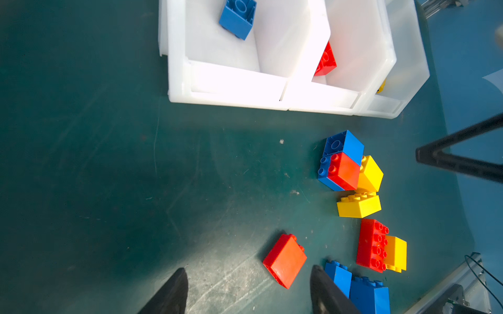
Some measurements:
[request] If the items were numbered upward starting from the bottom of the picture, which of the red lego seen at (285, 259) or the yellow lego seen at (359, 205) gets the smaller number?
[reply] the red lego
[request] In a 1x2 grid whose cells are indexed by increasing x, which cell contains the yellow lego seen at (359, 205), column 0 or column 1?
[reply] column 1
